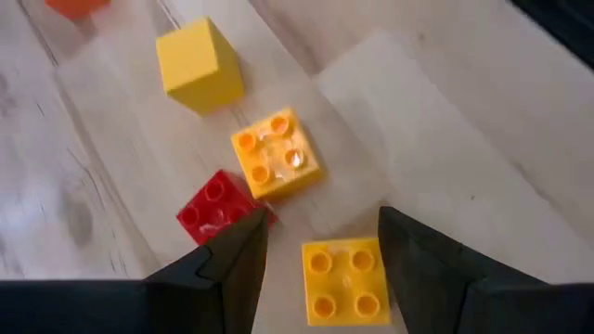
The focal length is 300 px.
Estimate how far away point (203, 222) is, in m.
0.13
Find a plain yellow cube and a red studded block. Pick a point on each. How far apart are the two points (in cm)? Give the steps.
Plain yellow cube: at (199, 63), depth ≈ 13.8 cm
Red studded block: at (215, 209), depth ≈ 13.3 cm
Gap across the image ≈ 6.7 cm
Depth gap = 13.8 − 13.3 = 0.5 cm
Distance = √(gap across the image² + depth gap²) = √(6.7² + 0.5²) = 6.7 cm
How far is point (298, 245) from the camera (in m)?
0.14
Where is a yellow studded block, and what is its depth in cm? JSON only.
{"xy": [344, 281], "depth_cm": 11.5}
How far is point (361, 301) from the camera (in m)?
0.11
